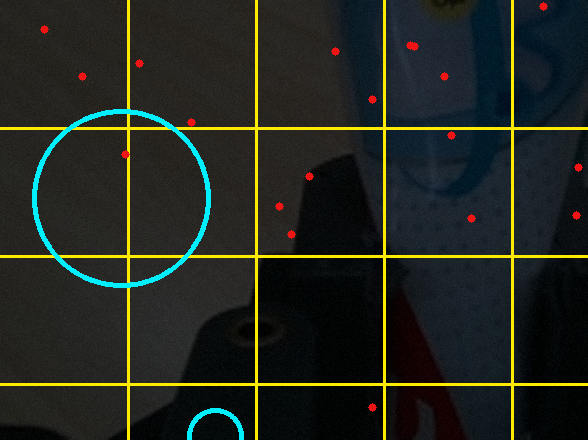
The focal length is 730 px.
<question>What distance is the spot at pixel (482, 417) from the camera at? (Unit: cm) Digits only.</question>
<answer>7.3</answer>
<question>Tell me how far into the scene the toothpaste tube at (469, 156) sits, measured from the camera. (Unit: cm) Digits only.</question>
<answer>6.6</answer>
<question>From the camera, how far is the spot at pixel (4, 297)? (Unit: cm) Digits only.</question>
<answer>29.6</answer>
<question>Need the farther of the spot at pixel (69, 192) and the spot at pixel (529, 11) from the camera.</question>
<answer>spot at pixel (69, 192)</answer>
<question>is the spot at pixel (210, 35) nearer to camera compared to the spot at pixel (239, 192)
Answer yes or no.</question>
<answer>No</answer>
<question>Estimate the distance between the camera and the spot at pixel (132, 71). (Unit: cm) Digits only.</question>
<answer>36.6</answer>
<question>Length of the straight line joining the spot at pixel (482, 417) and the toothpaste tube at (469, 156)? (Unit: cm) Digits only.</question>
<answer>2.7</answer>
